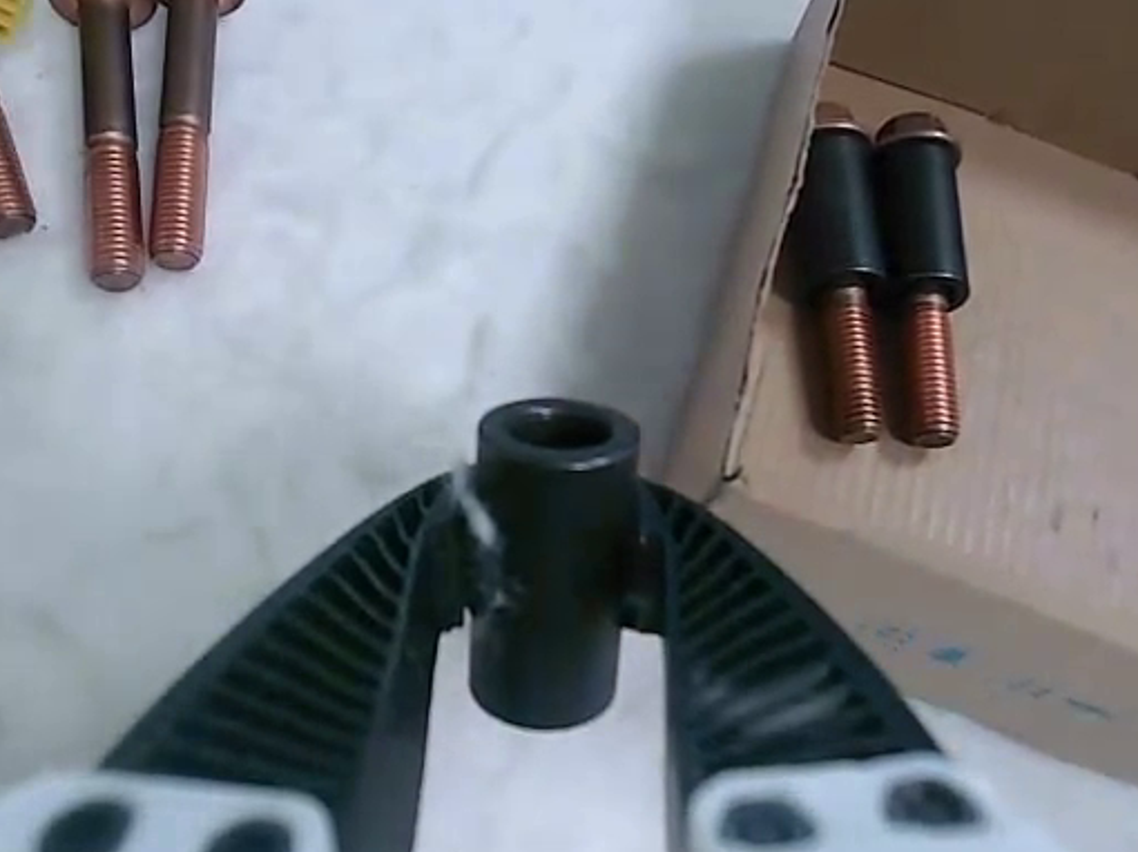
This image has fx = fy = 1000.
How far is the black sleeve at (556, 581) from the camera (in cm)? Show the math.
Physical span ≈ 4.1 cm
Endpoints: (556, 400), (556, 728)
Apparent span = 728 - 400 = 328 px
Depth = focal length · physical span / apparent span = 1000 · 4.1 / 328 = 12.5 cm
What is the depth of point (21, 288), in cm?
18.9
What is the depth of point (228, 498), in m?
0.179
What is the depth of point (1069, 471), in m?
0.213
